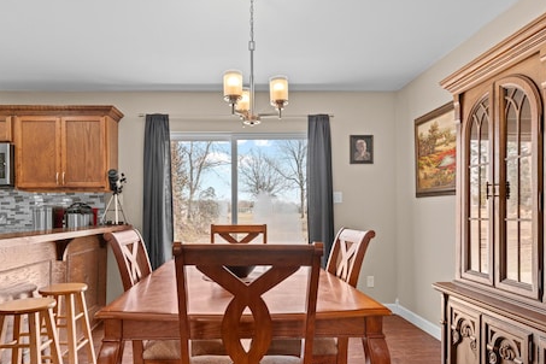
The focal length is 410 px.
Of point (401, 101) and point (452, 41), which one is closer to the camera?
point (452, 41)

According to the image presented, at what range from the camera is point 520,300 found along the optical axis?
2001 millimetres

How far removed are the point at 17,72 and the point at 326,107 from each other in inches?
121

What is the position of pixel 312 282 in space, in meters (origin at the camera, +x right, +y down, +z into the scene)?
(0.12, 0.31, 1.26)

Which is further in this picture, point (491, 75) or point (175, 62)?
point (175, 62)

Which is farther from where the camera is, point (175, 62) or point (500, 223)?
point (175, 62)

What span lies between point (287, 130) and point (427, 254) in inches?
74.6

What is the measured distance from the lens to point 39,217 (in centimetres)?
403

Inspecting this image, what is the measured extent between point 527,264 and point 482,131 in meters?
0.80

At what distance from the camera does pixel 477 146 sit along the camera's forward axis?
2.46 m

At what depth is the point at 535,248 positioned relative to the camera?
1906 millimetres

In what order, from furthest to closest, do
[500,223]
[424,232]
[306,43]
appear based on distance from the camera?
[424,232] > [306,43] > [500,223]

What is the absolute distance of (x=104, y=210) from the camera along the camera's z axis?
432 centimetres

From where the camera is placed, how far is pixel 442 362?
2.57 metres

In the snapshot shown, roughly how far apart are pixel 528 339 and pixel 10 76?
455 cm

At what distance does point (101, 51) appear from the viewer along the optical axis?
3368 mm

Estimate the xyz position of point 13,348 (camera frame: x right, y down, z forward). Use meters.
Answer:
(-1.41, 0.90, 2.09)

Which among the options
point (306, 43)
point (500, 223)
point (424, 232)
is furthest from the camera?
point (424, 232)

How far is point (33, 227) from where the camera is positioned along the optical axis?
414cm

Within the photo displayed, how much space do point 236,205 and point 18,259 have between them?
237cm

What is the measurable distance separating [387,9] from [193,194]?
264cm

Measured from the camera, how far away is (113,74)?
154 inches

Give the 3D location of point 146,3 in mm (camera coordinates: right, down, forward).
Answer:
(-803, -1123, 2641)
